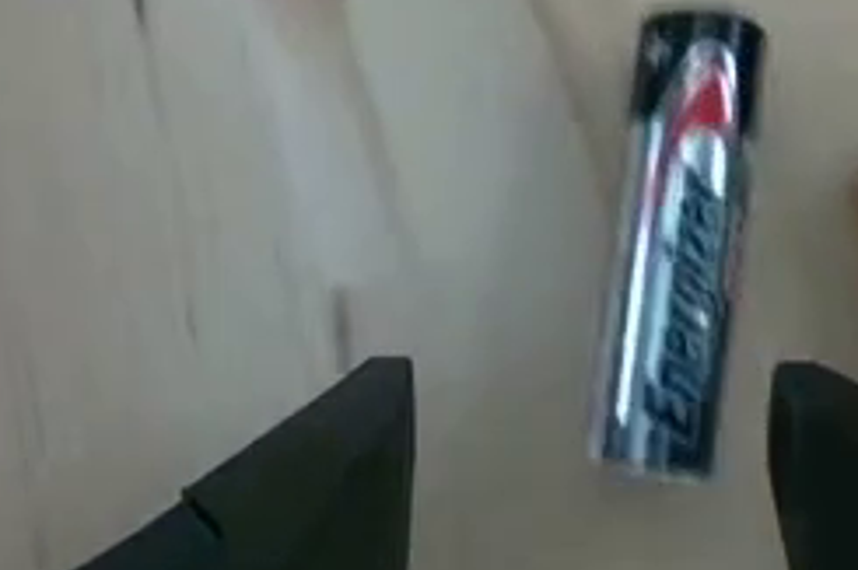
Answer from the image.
- What's the physical length of the silvery cylindrical battery? In inches, please.
= 1.9
- To grasp the silvery cylindrical battery, what opening width is needed? In inches, please.
= 0.5
- Find the distance between the silvery cylindrical battery and the camera. In inches, please.
= 4.7
